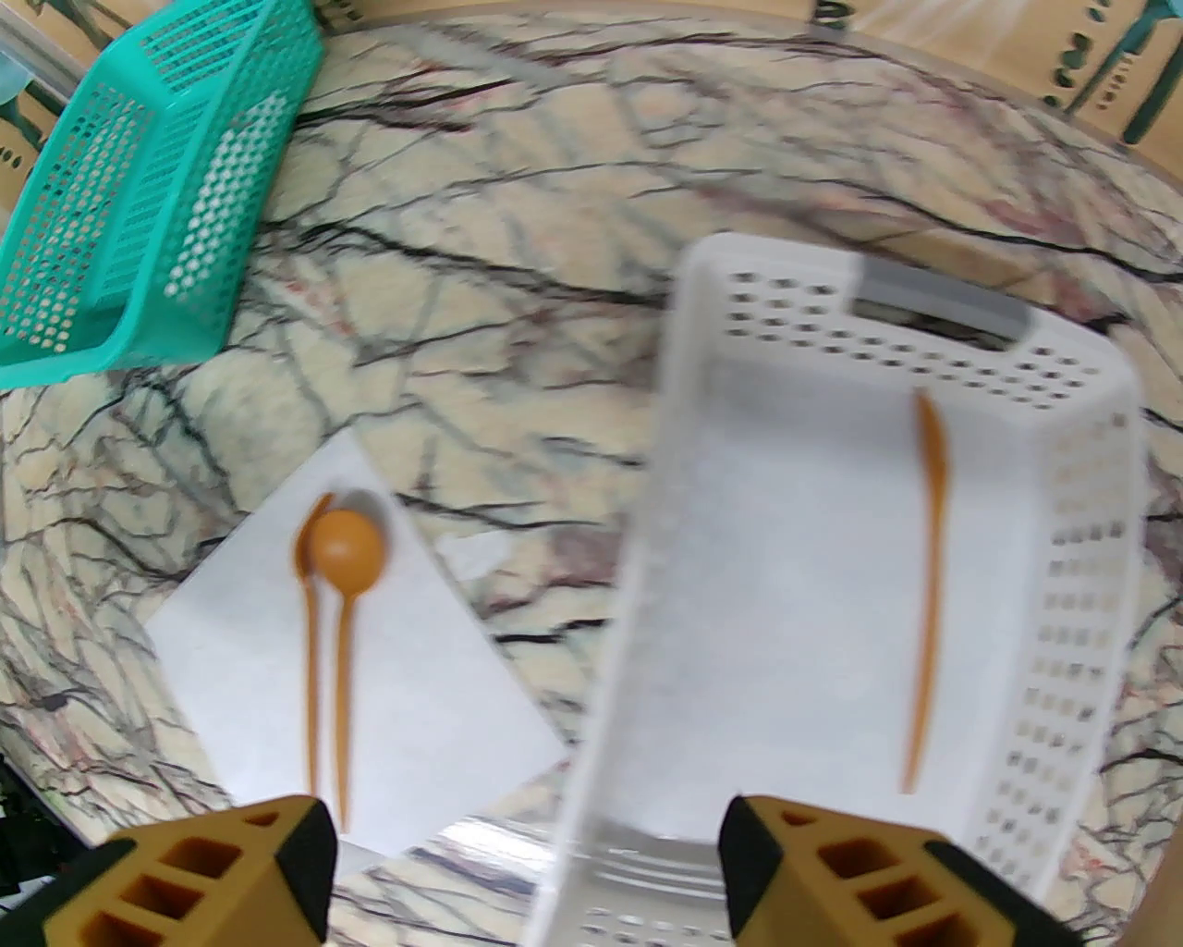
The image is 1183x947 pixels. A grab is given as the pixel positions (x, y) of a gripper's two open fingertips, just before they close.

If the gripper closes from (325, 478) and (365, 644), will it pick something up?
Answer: No

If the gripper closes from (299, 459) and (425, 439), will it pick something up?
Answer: No

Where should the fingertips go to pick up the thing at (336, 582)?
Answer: [[277, 574], [421, 542]]

